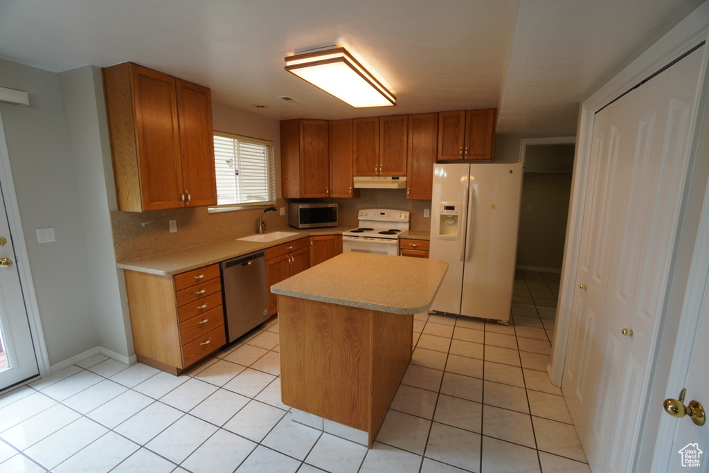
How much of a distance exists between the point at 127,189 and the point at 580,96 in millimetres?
3325

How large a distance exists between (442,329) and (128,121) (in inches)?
131

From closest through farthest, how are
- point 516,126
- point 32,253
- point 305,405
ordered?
point 305,405 < point 32,253 < point 516,126

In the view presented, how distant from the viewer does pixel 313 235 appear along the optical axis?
13.0ft

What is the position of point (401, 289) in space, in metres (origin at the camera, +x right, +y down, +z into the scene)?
(0.27, 0.30, 1.75)

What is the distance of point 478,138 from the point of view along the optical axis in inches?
139

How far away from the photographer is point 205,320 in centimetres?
256

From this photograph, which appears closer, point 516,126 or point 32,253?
point 32,253

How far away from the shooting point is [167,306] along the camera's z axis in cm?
234

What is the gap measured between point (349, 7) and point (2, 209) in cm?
268

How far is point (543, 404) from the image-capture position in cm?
213

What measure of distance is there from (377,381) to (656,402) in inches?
47.4

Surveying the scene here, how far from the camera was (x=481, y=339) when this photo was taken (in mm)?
3037

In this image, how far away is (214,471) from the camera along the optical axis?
162cm

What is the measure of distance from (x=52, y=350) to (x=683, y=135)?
3998 mm

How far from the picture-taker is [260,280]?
10.2 feet

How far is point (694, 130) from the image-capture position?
95 cm

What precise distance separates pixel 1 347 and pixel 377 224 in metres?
3.78

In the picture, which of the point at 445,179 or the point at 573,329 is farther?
the point at 445,179

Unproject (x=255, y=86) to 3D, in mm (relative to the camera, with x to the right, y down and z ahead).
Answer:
(-878, -1322, 2703)

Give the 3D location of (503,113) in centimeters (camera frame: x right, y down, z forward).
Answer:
(128, -106, 262)

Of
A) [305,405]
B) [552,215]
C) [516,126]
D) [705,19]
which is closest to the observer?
[705,19]

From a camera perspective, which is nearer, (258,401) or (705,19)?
(705,19)
